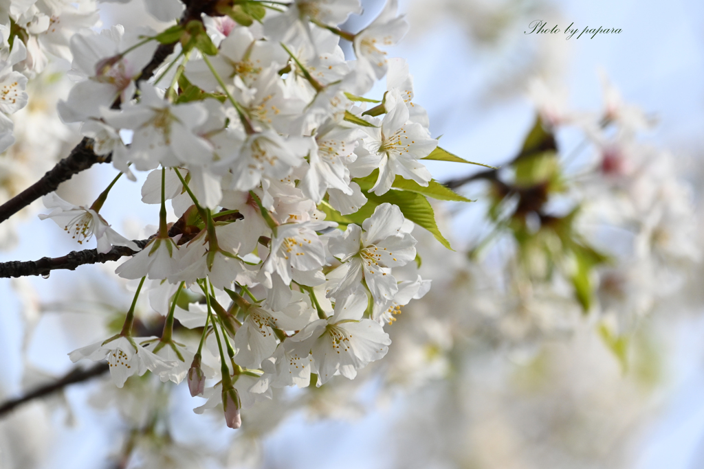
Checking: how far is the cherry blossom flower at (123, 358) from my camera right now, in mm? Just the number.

248

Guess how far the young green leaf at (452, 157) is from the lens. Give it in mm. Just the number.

254

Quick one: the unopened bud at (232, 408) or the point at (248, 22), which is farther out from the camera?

unopened bud at (232, 408)

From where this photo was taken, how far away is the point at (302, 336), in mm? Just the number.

237

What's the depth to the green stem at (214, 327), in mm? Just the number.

249

